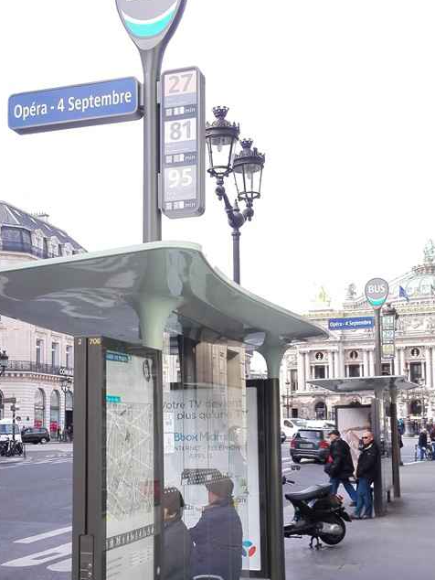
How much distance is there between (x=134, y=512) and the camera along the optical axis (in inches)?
191

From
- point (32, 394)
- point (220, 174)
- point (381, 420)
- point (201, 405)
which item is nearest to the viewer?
point (201, 405)

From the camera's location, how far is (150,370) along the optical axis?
16.9 ft

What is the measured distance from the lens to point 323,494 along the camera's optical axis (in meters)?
11.3

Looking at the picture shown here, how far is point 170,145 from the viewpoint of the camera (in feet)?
21.4

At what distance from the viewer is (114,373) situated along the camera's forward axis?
4.70 meters

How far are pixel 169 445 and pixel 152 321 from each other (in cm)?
99

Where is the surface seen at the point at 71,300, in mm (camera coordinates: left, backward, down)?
(955, -5464, 69)

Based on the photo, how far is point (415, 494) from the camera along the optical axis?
19.6m

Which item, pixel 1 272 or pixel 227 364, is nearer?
pixel 1 272

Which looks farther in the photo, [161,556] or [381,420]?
[381,420]

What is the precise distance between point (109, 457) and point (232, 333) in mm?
2565

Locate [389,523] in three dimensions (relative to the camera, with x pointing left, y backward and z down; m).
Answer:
(-2.87, -14.00, 3.89)

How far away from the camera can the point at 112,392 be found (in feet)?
15.4

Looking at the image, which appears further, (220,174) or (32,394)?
(32,394)

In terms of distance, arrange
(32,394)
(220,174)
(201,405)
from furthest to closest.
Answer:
1. (32,394)
2. (220,174)
3. (201,405)

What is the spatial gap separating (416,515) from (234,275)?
598 centimetres

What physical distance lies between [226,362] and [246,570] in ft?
6.58

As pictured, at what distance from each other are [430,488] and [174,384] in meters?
16.8

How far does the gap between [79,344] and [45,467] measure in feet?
93.3

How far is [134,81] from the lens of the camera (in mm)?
6575

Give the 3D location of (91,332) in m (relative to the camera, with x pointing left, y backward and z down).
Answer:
(1.03, -6.86, 0.35)

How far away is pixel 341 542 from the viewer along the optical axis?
11909 mm
